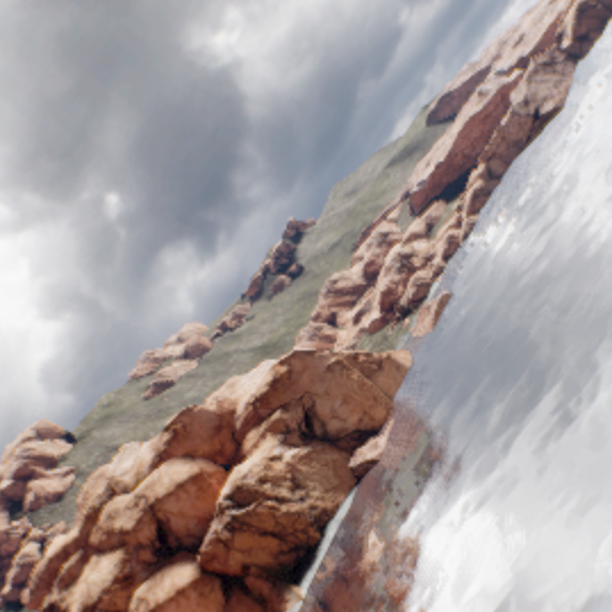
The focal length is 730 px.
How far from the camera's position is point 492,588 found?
55.0m

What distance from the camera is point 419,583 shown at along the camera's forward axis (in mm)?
67672

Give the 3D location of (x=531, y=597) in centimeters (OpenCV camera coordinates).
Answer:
(1653, 2128, 4948)

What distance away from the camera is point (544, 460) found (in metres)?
60.4

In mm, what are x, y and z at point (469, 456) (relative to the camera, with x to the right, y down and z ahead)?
(18129, 16522, 76063)

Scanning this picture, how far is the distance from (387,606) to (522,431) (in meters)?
22.6

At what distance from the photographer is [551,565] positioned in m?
49.7

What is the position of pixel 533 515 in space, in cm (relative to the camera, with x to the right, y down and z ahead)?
(1886, 1730, 5638)

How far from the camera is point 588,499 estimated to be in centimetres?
5068

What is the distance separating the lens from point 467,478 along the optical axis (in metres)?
72.9

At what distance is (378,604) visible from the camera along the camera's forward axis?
241ft

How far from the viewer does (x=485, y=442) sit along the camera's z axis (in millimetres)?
74469

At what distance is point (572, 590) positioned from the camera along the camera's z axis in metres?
45.7
